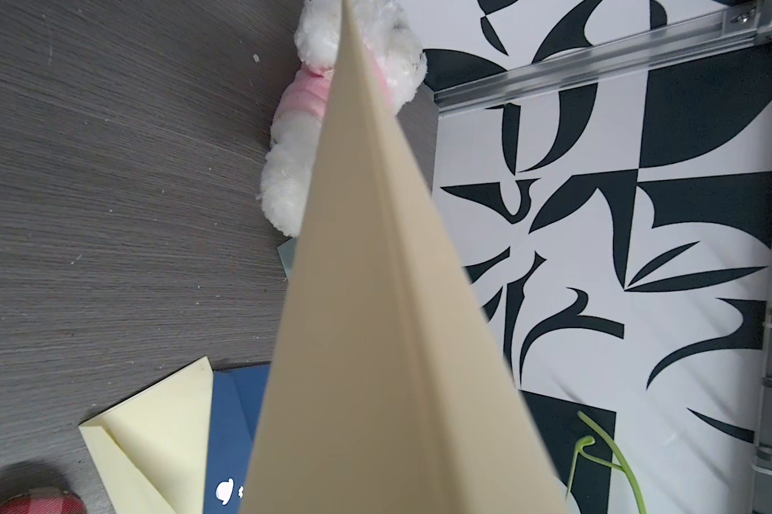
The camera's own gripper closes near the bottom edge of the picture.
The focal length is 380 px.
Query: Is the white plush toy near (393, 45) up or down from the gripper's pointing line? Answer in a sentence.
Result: Move the gripper up.
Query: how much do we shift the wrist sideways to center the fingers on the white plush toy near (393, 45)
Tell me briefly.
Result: Around 5.4 cm right.
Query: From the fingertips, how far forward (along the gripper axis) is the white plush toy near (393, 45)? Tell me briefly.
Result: 36.8 cm along the approach axis.
